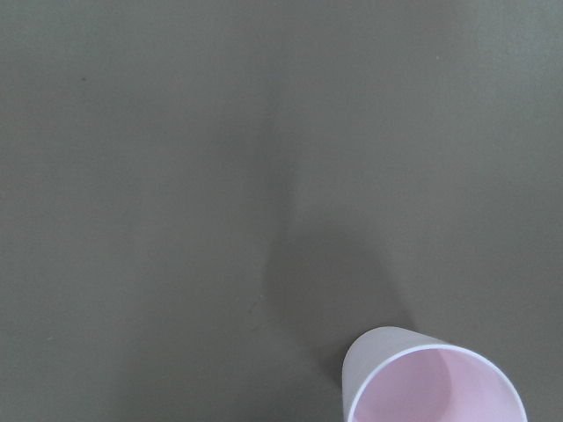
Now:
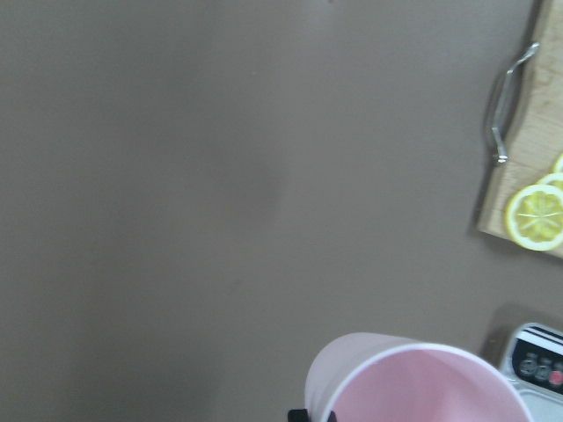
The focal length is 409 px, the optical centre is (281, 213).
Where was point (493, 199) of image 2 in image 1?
out of view
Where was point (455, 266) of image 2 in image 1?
out of view
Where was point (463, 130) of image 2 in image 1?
out of view
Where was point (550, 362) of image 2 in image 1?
out of view
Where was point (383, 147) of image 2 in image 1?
out of view
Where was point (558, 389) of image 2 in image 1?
out of view
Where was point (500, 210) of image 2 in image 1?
out of view
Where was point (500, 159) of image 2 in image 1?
out of view
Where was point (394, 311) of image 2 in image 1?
out of view
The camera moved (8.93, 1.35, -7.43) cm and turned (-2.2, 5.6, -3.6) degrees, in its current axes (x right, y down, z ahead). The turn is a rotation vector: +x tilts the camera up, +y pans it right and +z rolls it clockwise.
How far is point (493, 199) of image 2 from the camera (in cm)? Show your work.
In image 1: out of view, so can't triangulate
Depth by eye: about 35.9 cm
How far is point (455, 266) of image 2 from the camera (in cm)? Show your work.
In image 1: out of view, so can't triangulate
Depth by eye: about 35.7 cm
